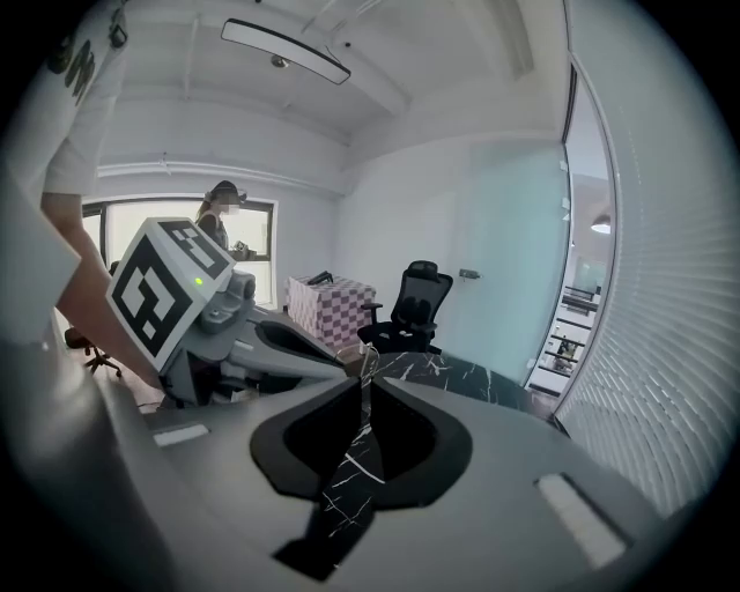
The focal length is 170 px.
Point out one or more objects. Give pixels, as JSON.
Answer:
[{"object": "glasses", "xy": [370, 350]}]

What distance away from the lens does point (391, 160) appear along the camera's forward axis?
6.734ft

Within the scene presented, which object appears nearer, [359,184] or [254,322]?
[254,322]

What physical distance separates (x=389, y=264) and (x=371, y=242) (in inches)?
17.88

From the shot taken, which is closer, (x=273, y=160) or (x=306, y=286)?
(x=306, y=286)

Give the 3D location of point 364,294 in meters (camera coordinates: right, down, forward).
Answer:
(-0.028, 0.016, 1.693)

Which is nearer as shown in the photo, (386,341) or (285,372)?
(285,372)

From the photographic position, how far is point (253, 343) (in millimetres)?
112

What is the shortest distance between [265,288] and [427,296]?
2.684 metres

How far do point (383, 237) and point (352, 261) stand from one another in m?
0.714

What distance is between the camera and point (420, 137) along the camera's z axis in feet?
5.622

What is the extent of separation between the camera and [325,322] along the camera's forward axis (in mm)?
1473

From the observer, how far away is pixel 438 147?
1583 mm

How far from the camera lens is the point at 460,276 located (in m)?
1.624

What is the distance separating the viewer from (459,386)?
0.519 metres

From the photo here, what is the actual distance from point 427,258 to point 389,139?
1878mm

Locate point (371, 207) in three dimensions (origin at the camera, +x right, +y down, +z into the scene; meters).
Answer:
(0.059, -1.235, 2.382)

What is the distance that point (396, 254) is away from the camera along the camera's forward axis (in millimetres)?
2164
